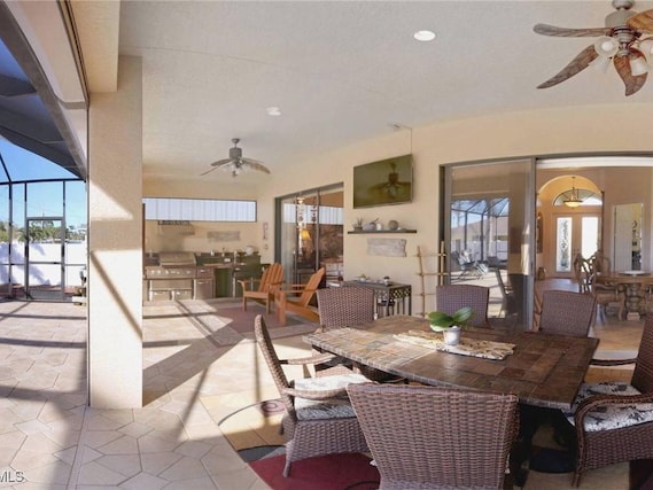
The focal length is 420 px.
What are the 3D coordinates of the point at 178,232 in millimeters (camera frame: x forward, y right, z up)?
(9434, -3380, 288)

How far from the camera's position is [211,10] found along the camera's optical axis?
2.56 m

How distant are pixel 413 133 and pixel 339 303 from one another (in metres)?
3.08

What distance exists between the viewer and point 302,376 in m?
3.81

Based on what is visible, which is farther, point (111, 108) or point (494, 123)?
point (494, 123)

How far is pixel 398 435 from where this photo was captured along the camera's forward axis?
1449 mm

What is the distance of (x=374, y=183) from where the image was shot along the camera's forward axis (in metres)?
5.99

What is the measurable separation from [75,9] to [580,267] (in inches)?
290

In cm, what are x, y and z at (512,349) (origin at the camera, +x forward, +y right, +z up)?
(243, 106, -60)

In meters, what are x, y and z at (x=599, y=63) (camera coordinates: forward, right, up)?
(2.52, 1.60, 1.06)

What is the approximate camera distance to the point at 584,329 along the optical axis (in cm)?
307

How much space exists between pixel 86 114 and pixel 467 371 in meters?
3.02

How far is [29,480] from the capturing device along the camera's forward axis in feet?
7.00

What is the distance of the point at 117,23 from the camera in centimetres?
215

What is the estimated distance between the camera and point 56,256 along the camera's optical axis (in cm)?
743

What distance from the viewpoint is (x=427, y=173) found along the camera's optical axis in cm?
544

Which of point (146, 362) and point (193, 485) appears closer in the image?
point (193, 485)

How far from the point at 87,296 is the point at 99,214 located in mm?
604

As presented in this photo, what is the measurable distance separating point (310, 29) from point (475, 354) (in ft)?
7.53

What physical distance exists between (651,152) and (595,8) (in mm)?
2561

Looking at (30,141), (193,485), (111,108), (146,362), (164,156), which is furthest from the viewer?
(164,156)

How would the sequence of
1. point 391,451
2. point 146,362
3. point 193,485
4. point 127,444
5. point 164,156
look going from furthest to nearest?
point 164,156, point 146,362, point 127,444, point 193,485, point 391,451

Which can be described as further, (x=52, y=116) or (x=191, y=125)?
(x=191, y=125)
